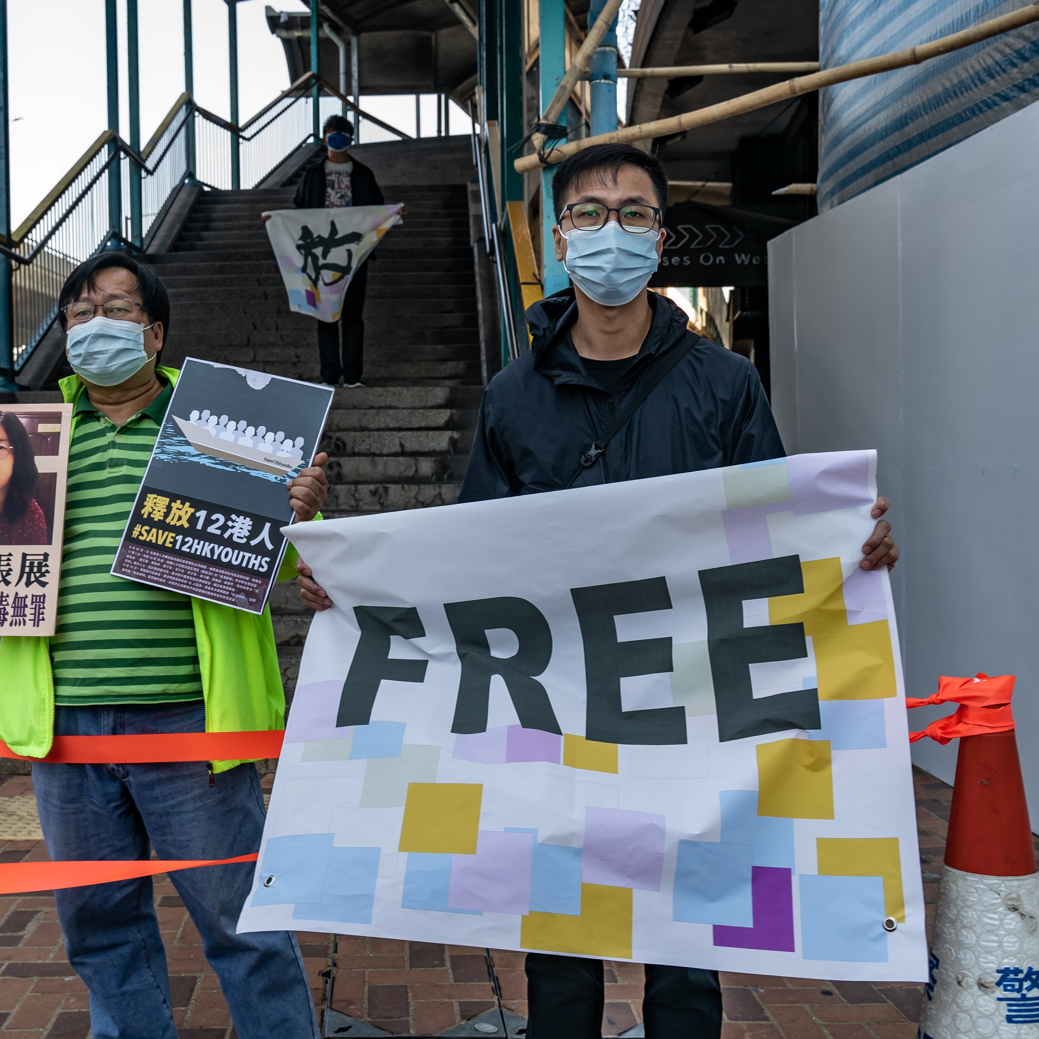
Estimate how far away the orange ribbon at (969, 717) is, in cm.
207.8
